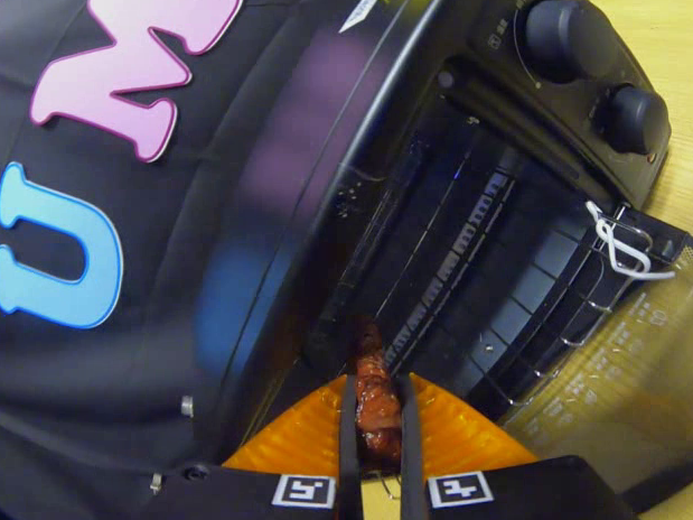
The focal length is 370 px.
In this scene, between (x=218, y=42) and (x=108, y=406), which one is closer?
(x=218, y=42)

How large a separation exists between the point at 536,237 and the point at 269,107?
49.5 cm

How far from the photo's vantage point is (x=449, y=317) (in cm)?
27.0

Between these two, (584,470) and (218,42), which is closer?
(584,470)

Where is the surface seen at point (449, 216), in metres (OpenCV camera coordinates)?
(0.085, -0.040, 0.294)

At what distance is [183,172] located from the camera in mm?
553

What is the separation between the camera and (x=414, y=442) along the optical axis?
0.281ft

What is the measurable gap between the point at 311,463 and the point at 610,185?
0.179 metres

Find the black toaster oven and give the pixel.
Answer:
[431, 149]

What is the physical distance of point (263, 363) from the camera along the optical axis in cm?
11.5

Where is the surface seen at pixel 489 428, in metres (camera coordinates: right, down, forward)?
(0.040, 0.057, 0.090)

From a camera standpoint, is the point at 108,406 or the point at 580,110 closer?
the point at 580,110

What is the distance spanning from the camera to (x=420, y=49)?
8.0cm

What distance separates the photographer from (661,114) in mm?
103

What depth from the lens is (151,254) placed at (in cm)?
58.9

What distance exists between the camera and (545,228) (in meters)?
0.216

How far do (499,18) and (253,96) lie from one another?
542 mm

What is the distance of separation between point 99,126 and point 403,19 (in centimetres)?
60.7
